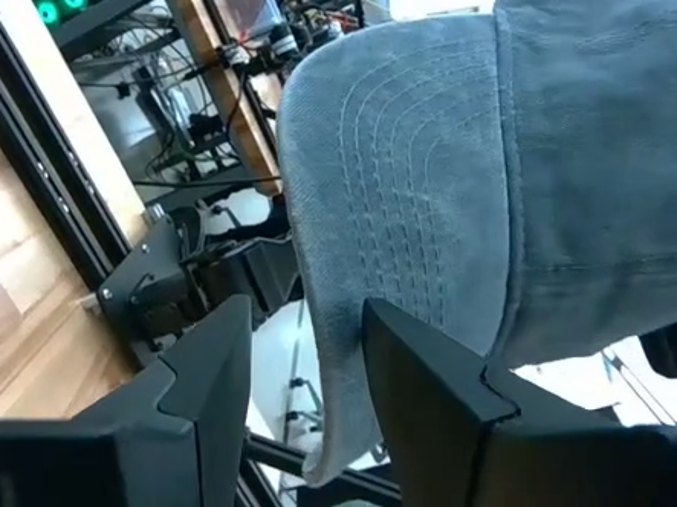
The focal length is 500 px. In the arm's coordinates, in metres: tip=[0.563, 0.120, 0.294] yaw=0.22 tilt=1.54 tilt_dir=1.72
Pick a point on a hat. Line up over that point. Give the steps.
Hat: pixel (497, 171)
Spot straight below the gripper: (316, 322)
Error right in the image ≈ -0.001 m
Error up in the image ≈ 0.032 m
Image right, in the arm's axes = (cos(yaw), sin(yaw)) = (cos(0.22), sin(0.22)) = (0.976, 0.218)
Image up, in the arm's axes = (-sin(yaw), cos(yaw)) = (-0.218, 0.976)
Move = error right * image right + error up * image up = -0.001 * (0.976, 0.218) + 0.032 * (-0.218, 0.976) = (-0.008, 0.031) m
Target = tip + move = (0.563, 0.120) + (-0.008, 0.031) = (0.555, 0.151) m
Length of the move = sqrt((-0.008)^2 + 0.031^2) = 0.032 m
Lined up before moving (within 0.02 m)? 0.032 >= 0.02, so no
